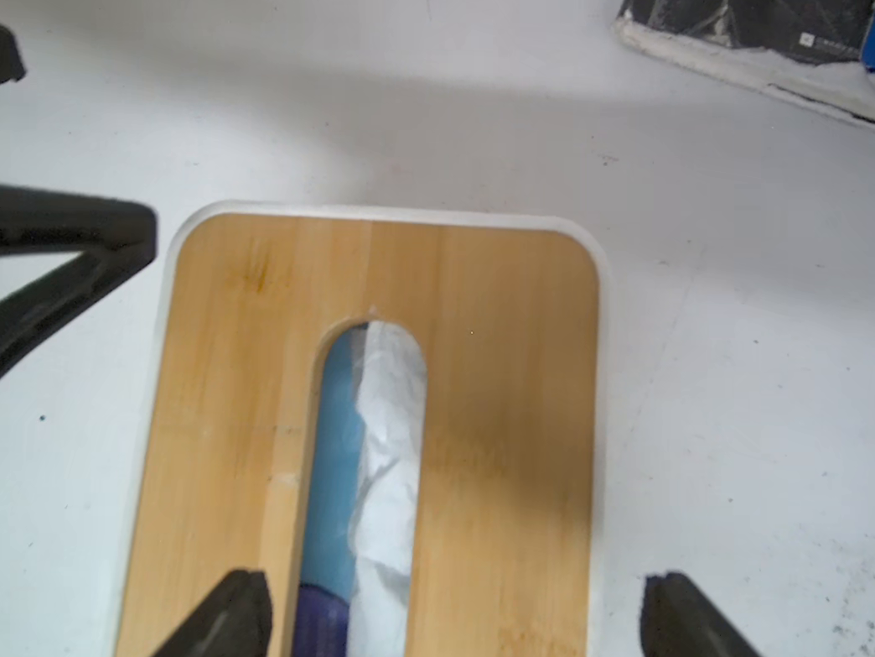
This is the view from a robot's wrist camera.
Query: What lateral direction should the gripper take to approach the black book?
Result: right
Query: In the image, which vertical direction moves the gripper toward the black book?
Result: up
